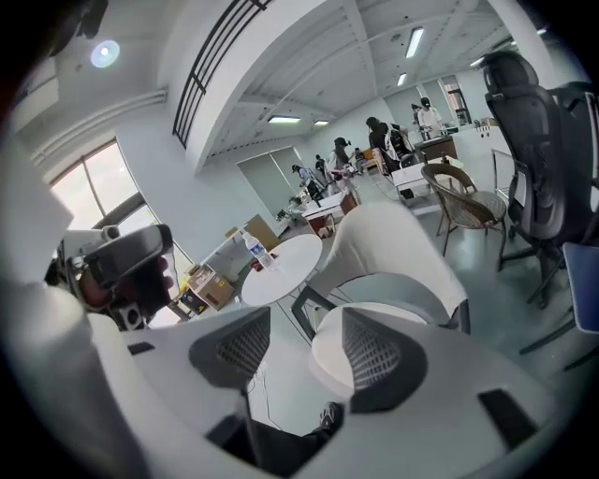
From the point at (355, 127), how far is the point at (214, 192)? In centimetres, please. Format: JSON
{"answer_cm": 558.9}
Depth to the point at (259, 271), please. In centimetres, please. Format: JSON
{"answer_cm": 74.8}
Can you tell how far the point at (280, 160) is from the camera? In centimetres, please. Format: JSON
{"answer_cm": 465.8}
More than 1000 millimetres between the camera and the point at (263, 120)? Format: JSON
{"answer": true}
